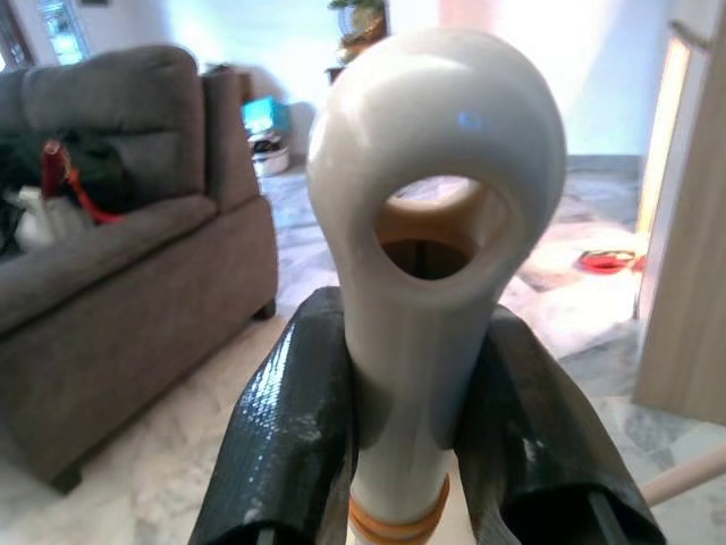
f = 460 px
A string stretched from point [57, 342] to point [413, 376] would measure forty-three inches.
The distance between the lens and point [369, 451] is three inches.
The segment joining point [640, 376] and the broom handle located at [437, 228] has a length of forty-seven inches.
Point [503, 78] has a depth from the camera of three inches.
